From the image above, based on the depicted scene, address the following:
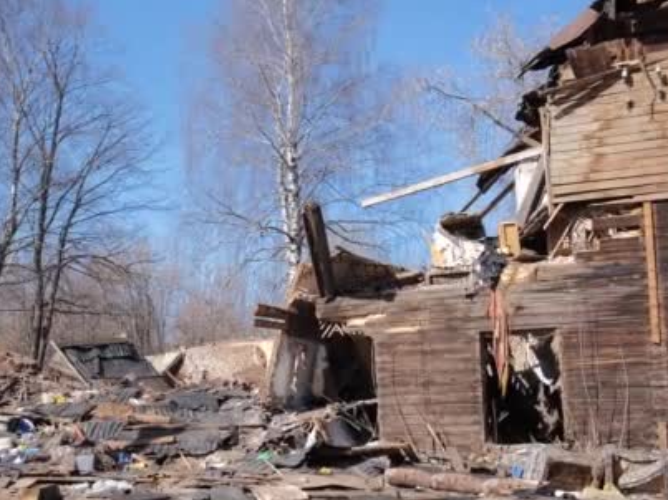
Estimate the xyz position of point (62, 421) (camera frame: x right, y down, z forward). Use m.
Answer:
(-4.94, 3.12, 15.91)

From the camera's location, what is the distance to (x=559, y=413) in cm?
1456

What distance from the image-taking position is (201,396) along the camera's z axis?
18452 mm

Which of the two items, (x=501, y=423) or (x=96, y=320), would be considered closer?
(x=501, y=423)

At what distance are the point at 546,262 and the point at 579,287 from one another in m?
0.62

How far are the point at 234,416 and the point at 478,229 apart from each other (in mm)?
5662

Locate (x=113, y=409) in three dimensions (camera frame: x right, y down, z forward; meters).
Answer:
(-4.08, 2.96, 16.24)

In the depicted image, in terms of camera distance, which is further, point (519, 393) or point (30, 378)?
point (30, 378)

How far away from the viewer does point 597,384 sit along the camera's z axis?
13.0m

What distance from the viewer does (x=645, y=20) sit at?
1297 cm

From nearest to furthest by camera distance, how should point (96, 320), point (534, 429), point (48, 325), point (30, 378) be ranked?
point (534, 429), point (30, 378), point (48, 325), point (96, 320)

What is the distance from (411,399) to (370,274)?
2.23 m

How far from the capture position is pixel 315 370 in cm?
1685

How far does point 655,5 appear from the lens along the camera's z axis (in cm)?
1268

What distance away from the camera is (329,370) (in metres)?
17.2

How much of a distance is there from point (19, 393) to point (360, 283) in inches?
338

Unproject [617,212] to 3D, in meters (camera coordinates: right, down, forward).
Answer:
(4.11, -0.54, 13.16)

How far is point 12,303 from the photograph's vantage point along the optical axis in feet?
147

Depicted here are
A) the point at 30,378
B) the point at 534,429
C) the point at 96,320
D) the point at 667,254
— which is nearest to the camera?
the point at 667,254

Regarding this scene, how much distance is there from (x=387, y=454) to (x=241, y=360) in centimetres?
1152

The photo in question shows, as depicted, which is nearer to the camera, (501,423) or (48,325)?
(501,423)

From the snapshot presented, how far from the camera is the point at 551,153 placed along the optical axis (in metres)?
13.5

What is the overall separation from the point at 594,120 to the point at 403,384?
194 inches
